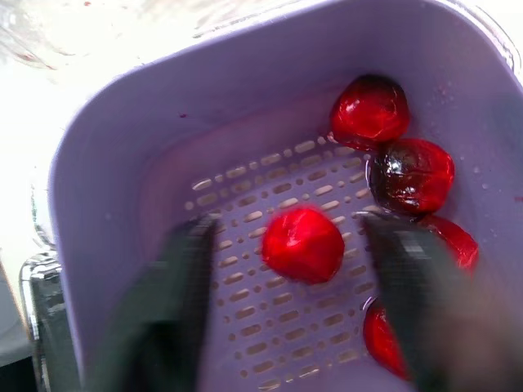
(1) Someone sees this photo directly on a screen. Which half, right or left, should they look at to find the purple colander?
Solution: Left
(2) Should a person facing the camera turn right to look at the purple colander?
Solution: Yes
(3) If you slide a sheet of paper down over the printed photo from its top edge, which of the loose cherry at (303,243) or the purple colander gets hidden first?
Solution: The purple colander
